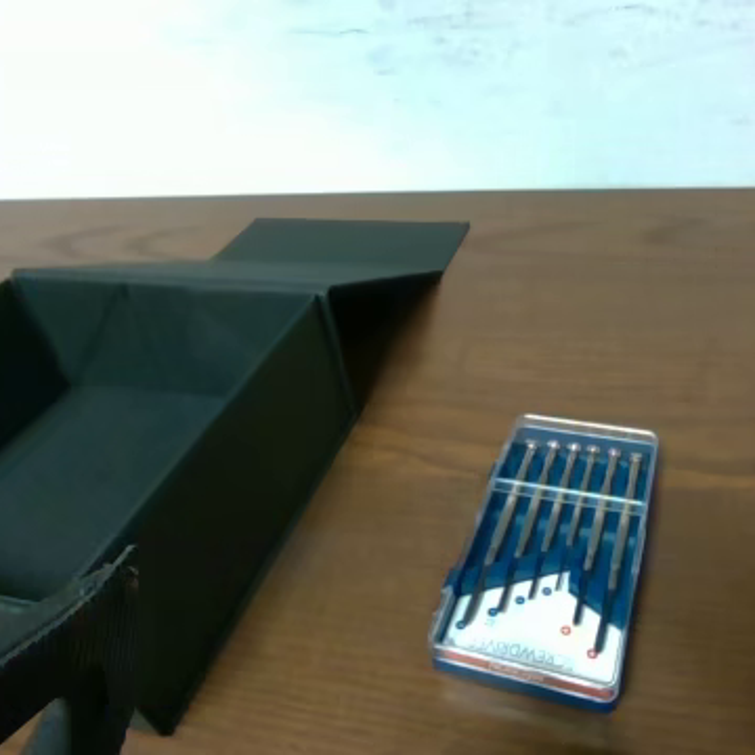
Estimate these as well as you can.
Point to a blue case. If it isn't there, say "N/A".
<554, 550>
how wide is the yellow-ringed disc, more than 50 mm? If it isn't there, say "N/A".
N/A
